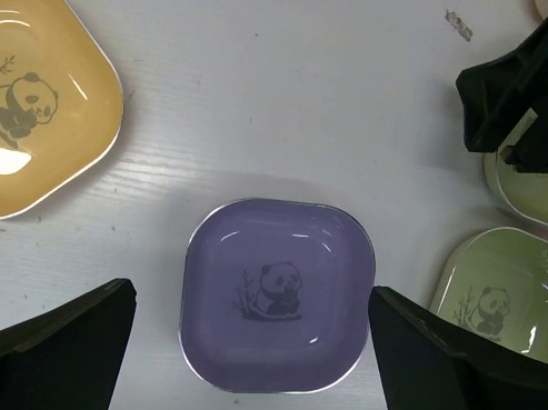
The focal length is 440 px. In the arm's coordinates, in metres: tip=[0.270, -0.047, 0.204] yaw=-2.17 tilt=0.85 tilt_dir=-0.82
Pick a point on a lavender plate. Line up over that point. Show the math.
Lavender plate: at (280, 272)
Spot straight below the gripper: (203, 250)
Gap right in the image ≈ 0.062 m
Gap up in the image ≈ -0.020 m
Image right, in the arm's axes = (cos(yaw), sin(yaw)) = (cos(-2.17), sin(-2.17)) = (-0.564, -0.826)
Image up, in the arm's axes = (-sin(yaw), cos(yaw)) = (0.826, -0.564)
Move = gap right × image right + gap up × image up = 0.062 × (-0.564, -0.826) + (-0.020) × (0.826, -0.564) = (-0.051, -0.040) m
Goal = tip + move = (0.270, -0.047) + (-0.051, -0.040) = (0.219, -0.087) m
Distance to move = √((-0.051)² + (-0.040)²) = 0.065 m
Lined up before the move (within 0.02 m)? 0.065 ≥ 0.02, so no
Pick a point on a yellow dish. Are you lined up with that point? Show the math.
Yellow dish: at (18, 100)
Spot straight below the gripper: (203, 250)
Gap right in the image ≈ -0.126 m
Gap up in the image ≈ 0.105 m
Image right, in the arm's axes = (cos(yaw), sin(yaw)) = (cos(-2.17), sin(-2.17)) = (-0.564, -0.826)
Image up, in the arm's axes = (-sin(yaw), cos(yaw)) = (0.826, -0.564)
Move = gap right × image right + gap up × image up = -0.126 × (-0.564, -0.826) + 0.105 × (0.826, -0.564) = (0.158, 0.045) m
Goal = tip + move = (0.270, -0.047) + (0.158, 0.045) = (0.428, -0.002) m
Distance to move = √(0.158² + 0.045²) = 0.164 m
Lined up (within 0.02 m)? 0.164 ≥ 0.02, so no
